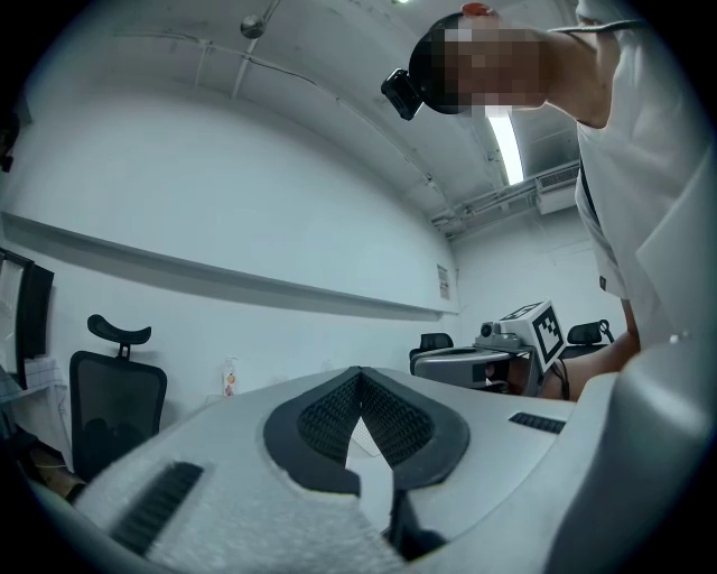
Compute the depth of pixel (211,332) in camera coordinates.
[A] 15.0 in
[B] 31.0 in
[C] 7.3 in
B
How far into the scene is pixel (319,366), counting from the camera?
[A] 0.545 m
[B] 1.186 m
B
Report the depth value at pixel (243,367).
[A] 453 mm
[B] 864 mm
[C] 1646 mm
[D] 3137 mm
B
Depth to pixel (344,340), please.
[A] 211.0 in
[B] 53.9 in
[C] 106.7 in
B
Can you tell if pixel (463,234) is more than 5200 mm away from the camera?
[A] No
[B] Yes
A
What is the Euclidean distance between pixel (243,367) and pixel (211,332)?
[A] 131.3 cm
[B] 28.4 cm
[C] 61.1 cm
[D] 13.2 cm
B
